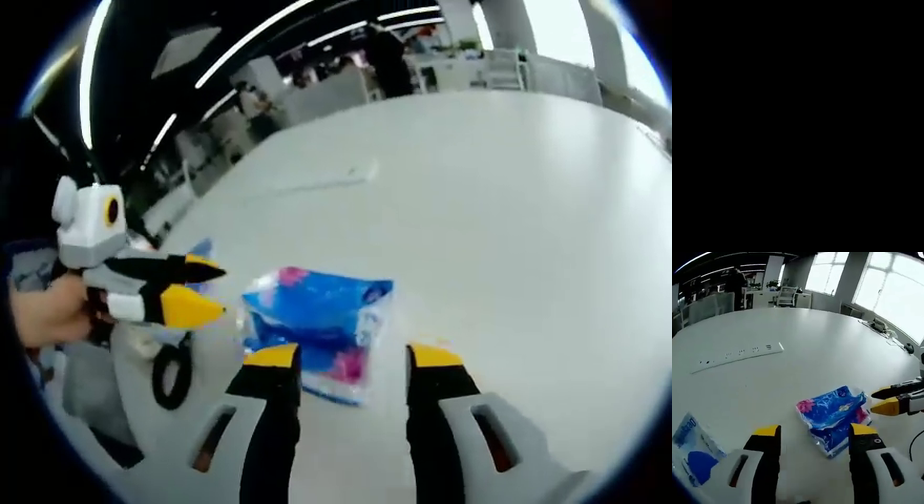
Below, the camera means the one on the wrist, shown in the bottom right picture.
* **sensor-to-white power strip at 738,354 distance (centimetres):** 28.2
* **the blue floral tissue pack at 833,415 distance from viewpoint (centimetres):** 17.2
* **the white table at 801,336 camera depth (centimetres):** 40.2
* **lens-to-pixel 882,337 distance (centimetres):** 75.8
* **deeper object, pixel 887,304 vs pixel 879,423:** pixel 887,304
